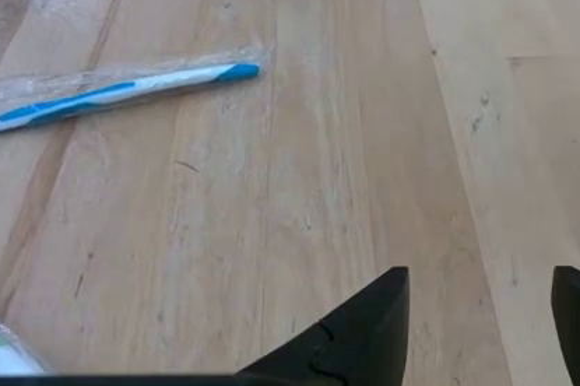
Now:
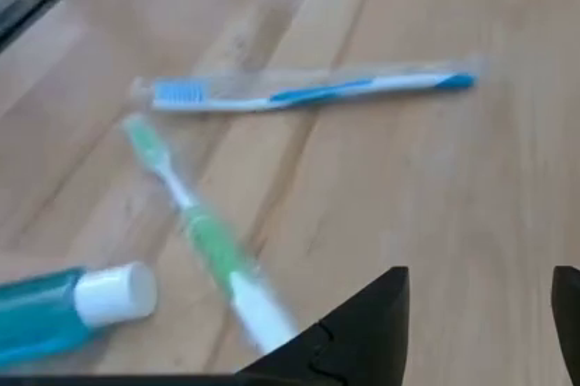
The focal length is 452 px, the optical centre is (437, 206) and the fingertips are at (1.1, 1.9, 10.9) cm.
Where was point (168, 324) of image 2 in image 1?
out of view
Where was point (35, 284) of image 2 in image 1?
out of view
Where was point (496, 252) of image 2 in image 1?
[301, 244]
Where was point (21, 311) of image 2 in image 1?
out of view
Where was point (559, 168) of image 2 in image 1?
[358, 147]
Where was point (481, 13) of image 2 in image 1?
out of view
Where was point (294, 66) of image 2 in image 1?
[33, 73]
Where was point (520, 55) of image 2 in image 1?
[306, 36]
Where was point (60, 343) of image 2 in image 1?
out of view
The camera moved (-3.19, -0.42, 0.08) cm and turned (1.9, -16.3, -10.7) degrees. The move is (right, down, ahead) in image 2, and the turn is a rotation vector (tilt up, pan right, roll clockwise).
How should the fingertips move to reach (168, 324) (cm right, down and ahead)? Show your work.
Match in image 1: out of view, so can't triangulate
Depth ≈ 18.6 cm
Right of the camera = (x - centre x) · depth / focal length = (168 - 437) · 18.6 / 452 = -11.1 cm
Down from the camera = (y - centre y) · depth / focal length = (324 - 206) · 18.6 / 452 = 4.9 cm
From the fingertips = (right, down, depth) - fingertips = (-11.1, 4.9, 18.6) - (1.1, 1.9, 10.9) = (-12.2, 3.0, 7.7) cm
Would the fingertips close on that exact spot? no
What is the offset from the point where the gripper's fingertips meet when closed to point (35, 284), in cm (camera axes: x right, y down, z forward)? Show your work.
Match in image 1: out of view, so can't triangulate
Depth ≈ 17.5 cm
Right of the camera ≈ -15.8 cm
Down from the camera ≈ 3.1 cm
From the fingertips = (right, down, depth) - fingertips = (-15.8, 3.1, 17.5) - (1.1, 1.9, 10.9) = (-16.9, 1.2, 6.6) cm
Would the fingertips close on that exact spot? no
